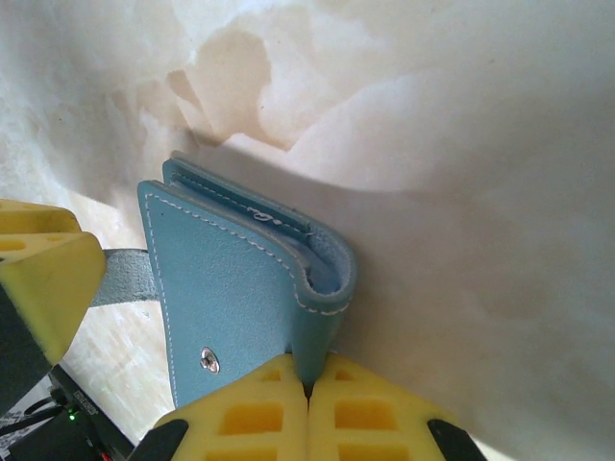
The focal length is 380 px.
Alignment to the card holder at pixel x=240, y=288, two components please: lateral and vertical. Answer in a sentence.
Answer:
Move the gripper 1.7 centimetres left and 2.1 centimetres up.
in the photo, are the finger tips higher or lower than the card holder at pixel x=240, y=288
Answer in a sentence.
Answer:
The finger tips are lower in the photo.
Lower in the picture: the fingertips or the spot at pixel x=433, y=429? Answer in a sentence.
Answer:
The spot at pixel x=433, y=429 is lower in the picture.
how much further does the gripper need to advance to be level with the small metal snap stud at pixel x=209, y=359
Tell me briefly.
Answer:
About 1.9 centimetres along the axis.
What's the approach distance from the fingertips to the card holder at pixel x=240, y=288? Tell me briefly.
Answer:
Roughly 0.8 centimetres ahead of the tips.
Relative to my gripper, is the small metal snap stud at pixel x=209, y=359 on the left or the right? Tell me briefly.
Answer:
Left, no doubt.
